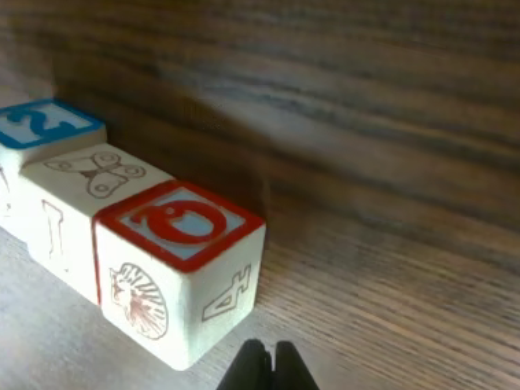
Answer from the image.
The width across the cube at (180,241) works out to 45 mm.
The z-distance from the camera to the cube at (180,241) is 99 mm.
